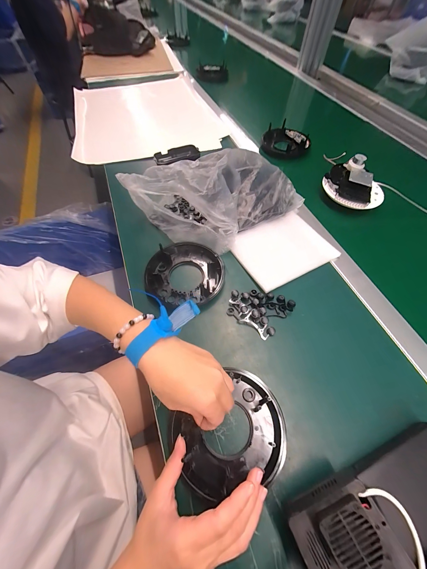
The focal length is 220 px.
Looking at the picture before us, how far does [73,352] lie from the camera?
553mm

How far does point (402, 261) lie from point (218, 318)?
554 mm

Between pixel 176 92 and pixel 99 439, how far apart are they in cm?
102.2

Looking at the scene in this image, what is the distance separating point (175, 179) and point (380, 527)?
0.471 metres

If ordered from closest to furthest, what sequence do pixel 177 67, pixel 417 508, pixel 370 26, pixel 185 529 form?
pixel 185 529, pixel 417 508, pixel 177 67, pixel 370 26

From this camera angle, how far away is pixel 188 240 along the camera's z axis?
411 mm

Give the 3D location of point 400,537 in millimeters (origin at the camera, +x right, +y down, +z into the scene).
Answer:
(152, 206, 181)

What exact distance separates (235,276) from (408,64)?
1124 mm

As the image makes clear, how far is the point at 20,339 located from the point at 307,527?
32.9 centimetres

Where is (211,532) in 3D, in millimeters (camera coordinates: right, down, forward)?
(-2, 198, 177)

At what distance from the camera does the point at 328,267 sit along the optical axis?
39.0 cm

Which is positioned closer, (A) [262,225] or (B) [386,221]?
(A) [262,225]

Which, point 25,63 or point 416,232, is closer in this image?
point 416,232

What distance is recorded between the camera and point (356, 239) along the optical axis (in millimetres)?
588

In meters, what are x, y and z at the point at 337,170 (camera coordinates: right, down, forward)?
(0.264, -0.244, 0.474)

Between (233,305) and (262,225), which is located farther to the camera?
(262,225)

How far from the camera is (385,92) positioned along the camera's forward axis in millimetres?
908

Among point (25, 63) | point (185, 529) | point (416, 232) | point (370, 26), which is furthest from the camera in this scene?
point (25, 63)

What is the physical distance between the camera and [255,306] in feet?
1.136

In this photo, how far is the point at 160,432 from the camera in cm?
26.8

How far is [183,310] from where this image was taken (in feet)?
0.763

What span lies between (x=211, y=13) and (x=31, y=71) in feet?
5.336

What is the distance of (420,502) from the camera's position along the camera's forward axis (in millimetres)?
213
